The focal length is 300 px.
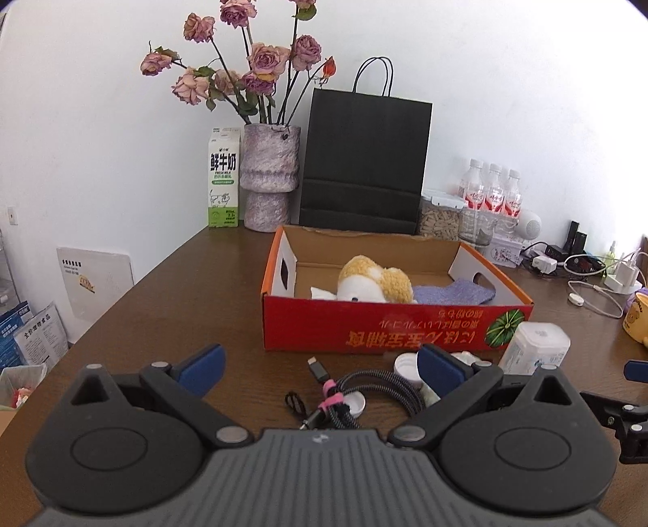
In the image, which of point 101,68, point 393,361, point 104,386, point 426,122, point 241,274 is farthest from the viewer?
point 101,68

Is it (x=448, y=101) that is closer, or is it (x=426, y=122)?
(x=426, y=122)

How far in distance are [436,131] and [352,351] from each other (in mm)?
598

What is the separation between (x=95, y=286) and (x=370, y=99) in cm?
108.9

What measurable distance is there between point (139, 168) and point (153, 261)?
0.295 metres

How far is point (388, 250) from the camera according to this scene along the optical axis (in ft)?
1.681

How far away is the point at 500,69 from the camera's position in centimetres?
55.4

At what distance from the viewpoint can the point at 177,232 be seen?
0.803 metres

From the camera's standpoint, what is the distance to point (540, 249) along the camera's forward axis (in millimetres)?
726

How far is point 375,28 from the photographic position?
1.807 ft

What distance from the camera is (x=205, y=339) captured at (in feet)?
1.059

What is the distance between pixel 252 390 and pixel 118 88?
3.023 feet

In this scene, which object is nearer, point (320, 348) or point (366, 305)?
point (366, 305)

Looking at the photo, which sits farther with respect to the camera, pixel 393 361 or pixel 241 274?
pixel 241 274

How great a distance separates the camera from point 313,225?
653 mm

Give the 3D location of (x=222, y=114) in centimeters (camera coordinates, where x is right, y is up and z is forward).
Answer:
(-25.2, 39.7, 66.5)

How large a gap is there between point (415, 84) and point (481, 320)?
0.589 metres

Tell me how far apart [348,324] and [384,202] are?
39.4 cm

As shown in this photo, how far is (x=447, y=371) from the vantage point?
0.347 ft

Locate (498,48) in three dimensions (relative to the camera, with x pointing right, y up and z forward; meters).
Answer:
(0.466, 0.586, 0.529)

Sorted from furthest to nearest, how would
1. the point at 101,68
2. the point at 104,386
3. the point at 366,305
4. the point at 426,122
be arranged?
the point at 101,68, the point at 426,122, the point at 366,305, the point at 104,386

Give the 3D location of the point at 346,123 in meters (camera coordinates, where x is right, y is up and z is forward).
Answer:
(0.050, 0.304, 0.570)

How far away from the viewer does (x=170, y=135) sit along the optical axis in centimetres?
68.8
